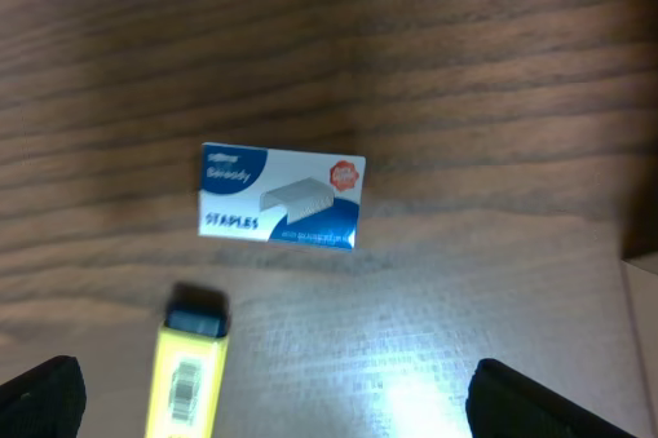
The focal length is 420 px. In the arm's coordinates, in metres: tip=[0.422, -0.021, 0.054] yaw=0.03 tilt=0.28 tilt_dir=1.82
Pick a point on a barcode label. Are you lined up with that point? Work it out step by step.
Barcode label: pixel (186, 376)
Going straight down, the gripper lands at: (280, 293)
Error right in the picture: about -0.032 m
Error up in the picture: about -0.028 m
Picture right, in the arm's axes = (cos(yaw), sin(yaw)) = (cos(0.03), sin(0.03)) = (1.000, 0.030)
Picture up, in the arm's axes = (-sin(yaw), cos(yaw)) = (-0.030, 1.000)
Move = error right * picture right + error up * picture up = -0.032 * (1.000, 0.030) + (-0.028) * (-0.030, 1.000) = (-0.031, -0.029) m
Target = tip + move = (0.422, -0.021) + (-0.031, -0.029) = (0.391, -0.050) m
Distance to move = sqrt((-0.031)^2 + (-0.029)^2) = 0.042 m
Lined up (within 0.02 m)? 0.042 >= 0.02, so no
